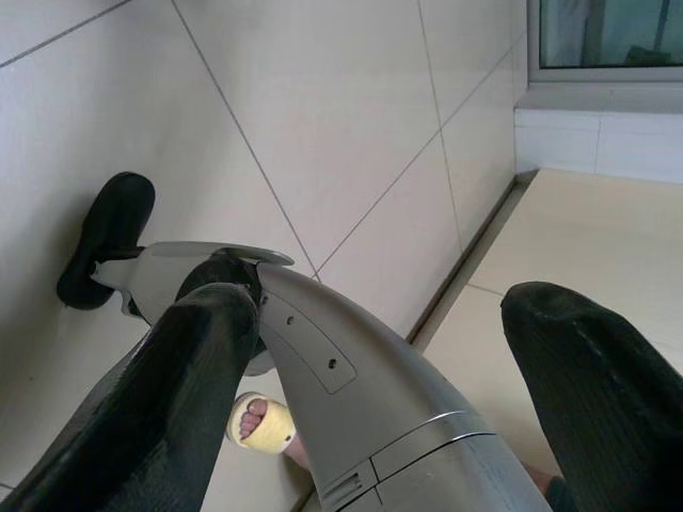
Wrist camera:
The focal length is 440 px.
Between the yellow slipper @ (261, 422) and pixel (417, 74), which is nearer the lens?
the yellow slipper @ (261, 422)

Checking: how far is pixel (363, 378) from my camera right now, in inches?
approx. 7.7 in

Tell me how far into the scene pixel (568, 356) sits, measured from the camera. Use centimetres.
approx. 7.6 cm

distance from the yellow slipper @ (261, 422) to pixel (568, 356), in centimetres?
approx. 74.6 cm

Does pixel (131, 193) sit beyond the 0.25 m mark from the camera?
yep

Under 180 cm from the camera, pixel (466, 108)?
yep

